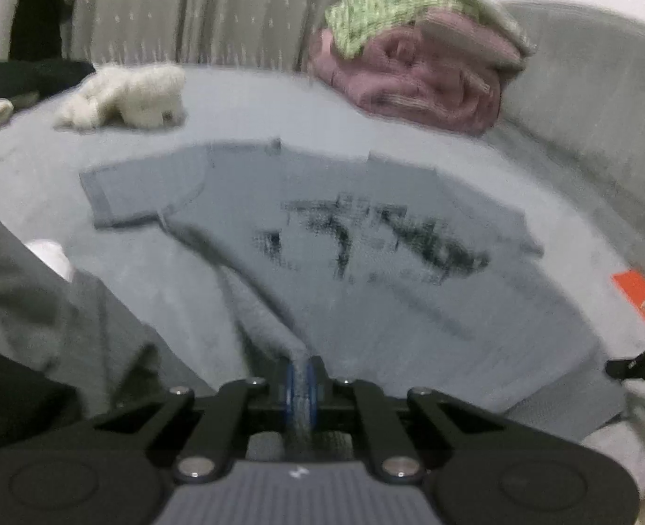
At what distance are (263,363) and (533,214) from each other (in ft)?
1.981

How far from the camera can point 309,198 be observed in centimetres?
40.1

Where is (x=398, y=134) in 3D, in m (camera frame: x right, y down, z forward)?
(0.187, -0.311, 0.797)

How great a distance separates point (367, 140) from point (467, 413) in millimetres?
667

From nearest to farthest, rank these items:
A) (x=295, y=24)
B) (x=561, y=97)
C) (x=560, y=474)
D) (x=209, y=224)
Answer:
(x=560, y=474) < (x=209, y=224) < (x=561, y=97) < (x=295, y=24)

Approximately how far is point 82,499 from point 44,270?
15.7cm

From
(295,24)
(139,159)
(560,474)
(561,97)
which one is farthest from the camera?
(295,24)

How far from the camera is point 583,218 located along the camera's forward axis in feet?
2.105

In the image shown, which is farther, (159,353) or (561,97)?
(561,97)

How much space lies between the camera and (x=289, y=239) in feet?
1.047

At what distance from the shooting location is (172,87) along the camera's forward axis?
1.651 feet

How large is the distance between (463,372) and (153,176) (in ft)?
1.235

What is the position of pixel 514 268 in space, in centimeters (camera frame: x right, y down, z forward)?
(23.4, 0.5, 38.0)

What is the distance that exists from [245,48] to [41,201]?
2219 mm

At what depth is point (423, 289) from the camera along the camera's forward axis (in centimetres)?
30.6

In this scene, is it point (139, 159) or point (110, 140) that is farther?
point (110, 140)

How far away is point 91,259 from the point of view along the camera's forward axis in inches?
9.51

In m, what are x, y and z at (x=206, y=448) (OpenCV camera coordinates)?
(-0.023, 0.038, 0.062)

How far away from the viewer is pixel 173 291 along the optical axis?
0.773 ft

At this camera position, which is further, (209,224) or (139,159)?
(139,159)

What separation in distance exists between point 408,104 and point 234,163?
0.709m

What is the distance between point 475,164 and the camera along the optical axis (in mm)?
754

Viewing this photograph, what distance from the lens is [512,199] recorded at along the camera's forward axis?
0.613 metres
